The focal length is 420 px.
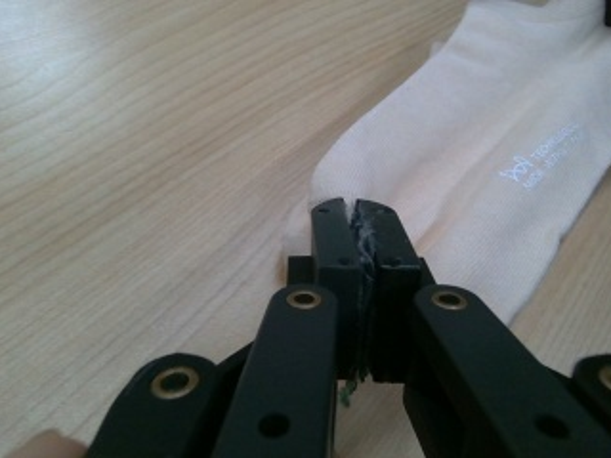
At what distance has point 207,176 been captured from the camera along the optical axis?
0.494ft

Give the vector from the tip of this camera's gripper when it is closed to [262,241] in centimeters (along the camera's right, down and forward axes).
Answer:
(-2.5, -0.3, 2.8)

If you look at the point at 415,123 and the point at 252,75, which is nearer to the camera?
the point at 415,123

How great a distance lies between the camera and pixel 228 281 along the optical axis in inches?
5.21

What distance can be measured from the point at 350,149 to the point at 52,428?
0.110m

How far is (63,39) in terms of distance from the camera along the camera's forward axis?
0.173 m

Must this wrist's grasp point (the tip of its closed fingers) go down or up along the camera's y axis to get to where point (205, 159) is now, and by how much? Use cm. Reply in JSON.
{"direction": "up", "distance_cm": 3.3}

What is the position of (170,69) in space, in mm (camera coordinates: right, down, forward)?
(-57, -67, 174)

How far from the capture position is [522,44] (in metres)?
0.171

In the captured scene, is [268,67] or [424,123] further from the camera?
[268,67]

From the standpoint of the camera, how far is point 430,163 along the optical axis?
0.486 ft

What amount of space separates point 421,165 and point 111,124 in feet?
0.376

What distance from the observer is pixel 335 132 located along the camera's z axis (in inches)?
6.77

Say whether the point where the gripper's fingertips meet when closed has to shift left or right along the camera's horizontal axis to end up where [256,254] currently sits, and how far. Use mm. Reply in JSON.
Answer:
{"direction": "left", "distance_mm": 27}

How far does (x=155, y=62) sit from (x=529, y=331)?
0.587 feet

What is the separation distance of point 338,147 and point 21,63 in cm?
13.3

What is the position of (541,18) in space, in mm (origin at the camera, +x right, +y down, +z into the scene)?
(101, -90, 174)

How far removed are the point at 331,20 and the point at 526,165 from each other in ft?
0.407

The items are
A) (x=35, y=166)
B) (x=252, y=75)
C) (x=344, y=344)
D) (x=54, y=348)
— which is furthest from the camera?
(x=252, y=75)

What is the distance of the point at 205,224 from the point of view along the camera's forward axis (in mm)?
141

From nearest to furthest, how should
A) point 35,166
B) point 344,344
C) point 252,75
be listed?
1. point 344,344
2. point 35,166
3. point 252,75

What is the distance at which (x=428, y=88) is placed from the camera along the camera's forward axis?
15.5 cm

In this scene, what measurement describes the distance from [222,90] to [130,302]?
0.095 metres

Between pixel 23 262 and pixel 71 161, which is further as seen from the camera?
pixel 71 161

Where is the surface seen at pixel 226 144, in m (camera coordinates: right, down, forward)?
(-0.030, -0.033, 0.159)

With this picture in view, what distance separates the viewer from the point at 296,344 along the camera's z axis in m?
0.063

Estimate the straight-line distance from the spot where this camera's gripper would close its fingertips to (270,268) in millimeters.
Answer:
33
